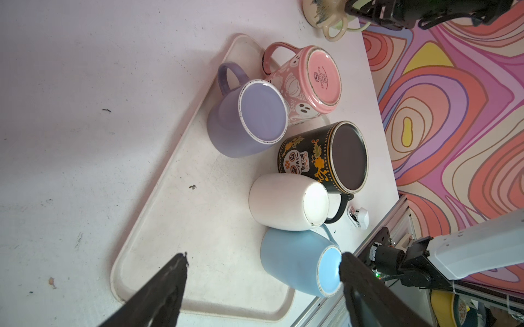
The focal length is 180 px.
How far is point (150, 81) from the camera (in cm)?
23.1
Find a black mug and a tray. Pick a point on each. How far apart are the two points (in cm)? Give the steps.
Black mug: at (324, 153), depth: about 25.0 cm
Tray: at (195, 218), depth: about 24.3 cm
Difference across the image: about 19.2 cm
Depth difference = 25.0 - 24.3 = 0.7 cm
Distance = sqrt(difference across the image^2 + depth difference^2) = sqrt(19.2^2 + 0.7^2) = 19.2 cm
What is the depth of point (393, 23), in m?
0.31
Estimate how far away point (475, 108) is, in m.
0.49
